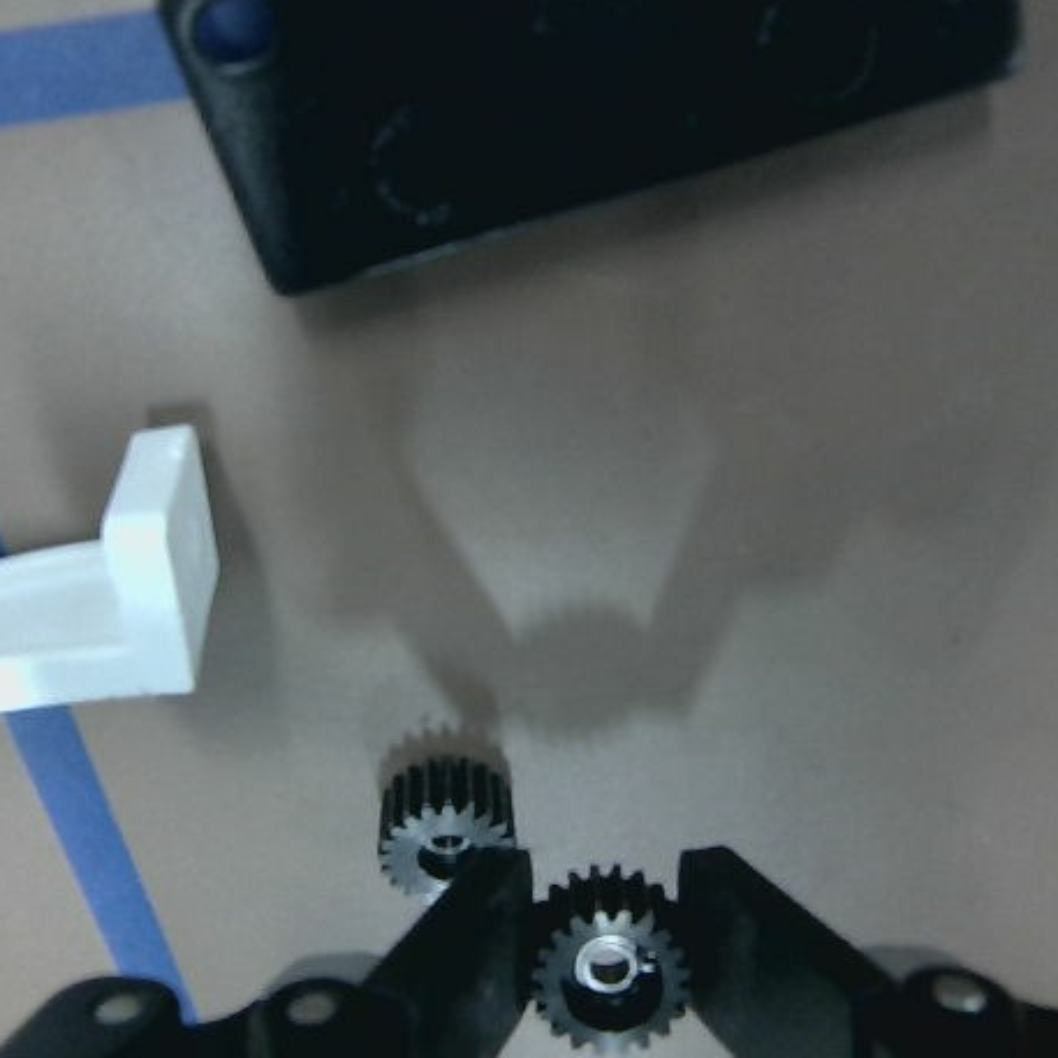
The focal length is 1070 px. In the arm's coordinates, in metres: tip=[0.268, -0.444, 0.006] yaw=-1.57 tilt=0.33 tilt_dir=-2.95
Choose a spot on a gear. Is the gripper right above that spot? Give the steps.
Gear: pixel (447, 809)
Going straight down, the gripper lands at: (601, 891)
Error right in the picture ≈ -0.022 m
Error up in the picture ≈ 0.011 m
Picture right, in the arm's axes = (cos(yaw), sin(yaw)) = (cos(-1.57), sin(-1.57)) = (0.001, -1.000)
Picture up, in the arm's axes = (-sin(yaw), cos(yaw)) = (1.000, 0.001)
Move = error right × picture right + error up × picture up = -0.022 × (0.001, -1.000) + 0.011 × (1.000, 0.001) = (0.011, 0.022) m
Goal = tip + move = (0.268, -0.444) + (0.011, 0.022) = (0.279, -0.422) m
Distance to move = √(0.011² + 0.022²) = 0.025 m
Lined up (within 0.02 m)? 0.025 ≥ 0.02, so no
